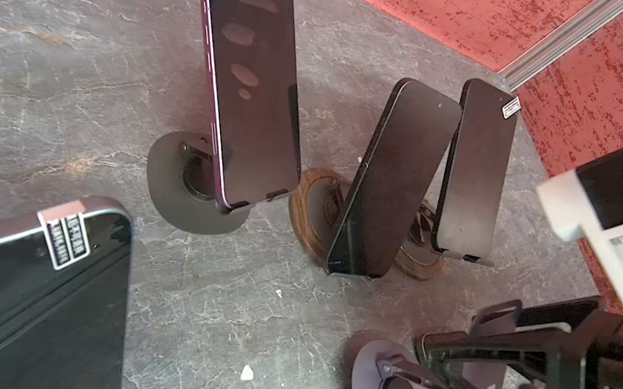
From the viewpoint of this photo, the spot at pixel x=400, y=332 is 0.381m away.
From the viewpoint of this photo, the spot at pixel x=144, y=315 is 0.261m away.
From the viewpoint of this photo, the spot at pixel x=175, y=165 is 0.314m away.
